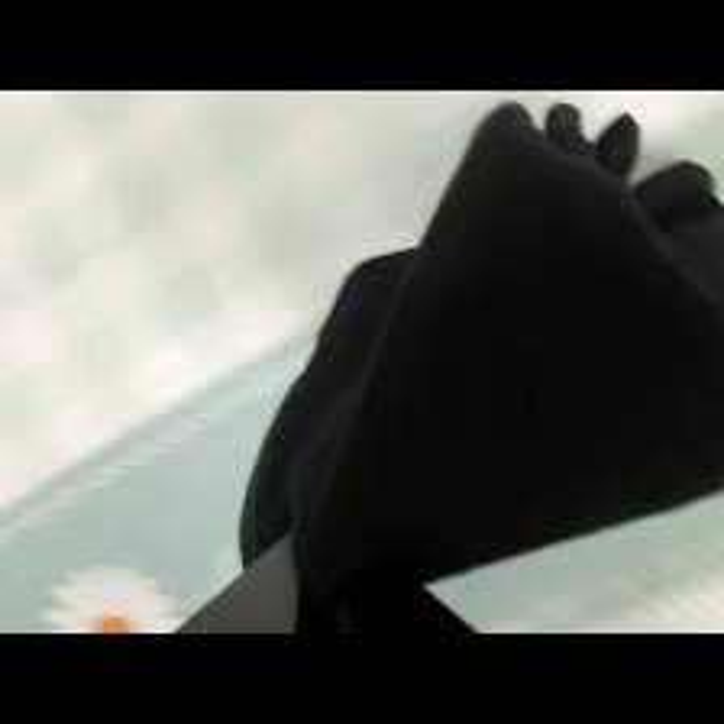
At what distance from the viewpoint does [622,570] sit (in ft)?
1.479

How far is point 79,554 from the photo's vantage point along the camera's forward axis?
55.4 cm

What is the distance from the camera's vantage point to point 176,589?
0.537m

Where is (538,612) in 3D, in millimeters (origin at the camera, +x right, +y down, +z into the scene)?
(141, 133, 469)

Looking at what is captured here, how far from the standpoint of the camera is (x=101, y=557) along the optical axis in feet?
1.806

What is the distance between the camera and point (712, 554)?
435 millimetres

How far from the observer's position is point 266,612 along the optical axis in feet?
0.450

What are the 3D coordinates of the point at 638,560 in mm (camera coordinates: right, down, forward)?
(195, 96, 447)

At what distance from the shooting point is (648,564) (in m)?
0.446

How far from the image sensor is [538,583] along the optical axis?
46.5 cm

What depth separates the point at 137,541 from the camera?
0.541 metres
